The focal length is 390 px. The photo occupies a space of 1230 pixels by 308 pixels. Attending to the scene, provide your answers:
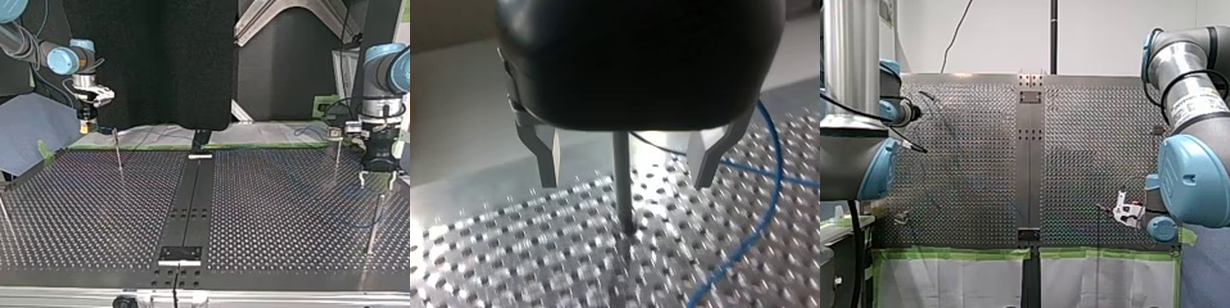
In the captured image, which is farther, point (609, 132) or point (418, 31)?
point (418, 31)

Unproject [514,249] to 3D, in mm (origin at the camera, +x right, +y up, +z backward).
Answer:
(-76, -72, -288)

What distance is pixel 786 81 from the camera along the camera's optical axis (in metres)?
1.667

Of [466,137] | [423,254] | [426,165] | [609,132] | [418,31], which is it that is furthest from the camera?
[418,31]

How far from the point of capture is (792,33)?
79.00 inches

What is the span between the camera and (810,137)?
0.369m

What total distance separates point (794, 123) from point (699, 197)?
5.50 inches

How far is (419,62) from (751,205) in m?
2.229

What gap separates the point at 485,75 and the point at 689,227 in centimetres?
187.3

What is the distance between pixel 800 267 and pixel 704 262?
6.1 cm

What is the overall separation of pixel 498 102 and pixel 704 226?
1.611 m

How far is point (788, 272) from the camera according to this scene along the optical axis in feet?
0.864

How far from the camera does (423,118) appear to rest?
66.09 inches

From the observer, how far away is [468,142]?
5.044ft

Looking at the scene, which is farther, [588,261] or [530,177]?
[530,177]

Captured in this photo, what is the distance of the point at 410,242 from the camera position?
298 mm

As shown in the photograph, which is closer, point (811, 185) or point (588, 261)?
point (588, 261)

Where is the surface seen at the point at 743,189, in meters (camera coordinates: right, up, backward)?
(0.105, -0.029, -0.323)

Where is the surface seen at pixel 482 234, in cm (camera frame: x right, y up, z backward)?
(-10.4, -6.3, -30.0)

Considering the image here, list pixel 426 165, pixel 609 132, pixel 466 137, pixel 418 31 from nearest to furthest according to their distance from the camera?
1. pixel 609 132
2. pixel 426 165
3. pixel 466 137
4. pixel 418 31

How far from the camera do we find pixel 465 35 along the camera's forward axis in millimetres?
2254

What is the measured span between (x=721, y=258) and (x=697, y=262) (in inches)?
0.68

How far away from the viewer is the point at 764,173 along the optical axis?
1.099ft
